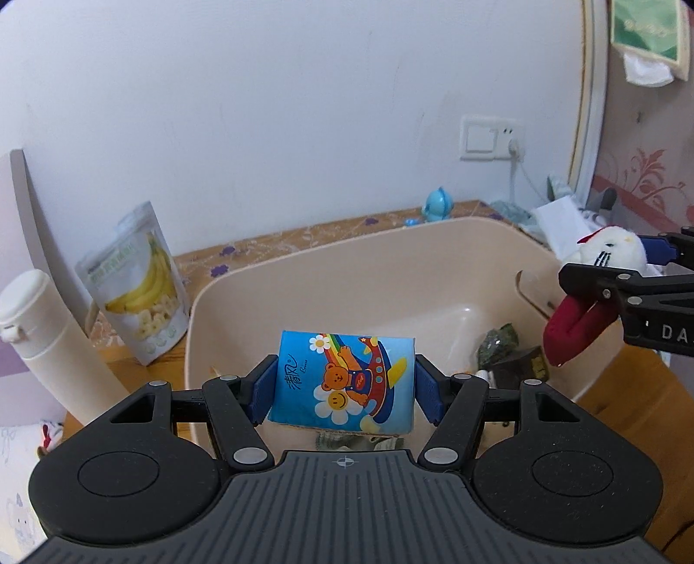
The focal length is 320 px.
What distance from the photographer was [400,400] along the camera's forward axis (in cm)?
11.5

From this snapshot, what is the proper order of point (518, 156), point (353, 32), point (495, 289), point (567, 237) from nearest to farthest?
point (495, 289), point (567, 237), point (353, 32), point (518, 156)

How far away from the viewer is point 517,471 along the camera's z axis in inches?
1.98

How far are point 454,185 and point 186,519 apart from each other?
0.645m

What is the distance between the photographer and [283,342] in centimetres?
12.5

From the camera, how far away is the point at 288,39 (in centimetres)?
35.9

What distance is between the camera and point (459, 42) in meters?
0.418

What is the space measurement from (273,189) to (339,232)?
5.05 inches

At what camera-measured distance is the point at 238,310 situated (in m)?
0.258

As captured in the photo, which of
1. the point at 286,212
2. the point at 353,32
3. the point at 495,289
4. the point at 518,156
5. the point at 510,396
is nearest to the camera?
the point at 510,396

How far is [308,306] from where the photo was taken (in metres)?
0.287

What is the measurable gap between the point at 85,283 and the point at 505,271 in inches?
16.17

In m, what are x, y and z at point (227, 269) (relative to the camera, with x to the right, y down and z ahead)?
(-0.173, -0.022, 0.453)

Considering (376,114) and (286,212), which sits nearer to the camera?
(376,114)

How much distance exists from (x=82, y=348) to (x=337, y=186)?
44.1 cm

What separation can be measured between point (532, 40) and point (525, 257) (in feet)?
1.777

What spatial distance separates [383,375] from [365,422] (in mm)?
19

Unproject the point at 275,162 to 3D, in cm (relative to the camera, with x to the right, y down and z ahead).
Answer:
(-10.7, -18.7, 46.7)

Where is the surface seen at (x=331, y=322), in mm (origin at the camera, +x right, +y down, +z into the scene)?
(-13, 36, 307)

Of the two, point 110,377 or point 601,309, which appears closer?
point 601,309

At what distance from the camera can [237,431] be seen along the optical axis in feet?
0.227

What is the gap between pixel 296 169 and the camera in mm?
484

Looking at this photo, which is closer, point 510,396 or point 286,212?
point 510,396
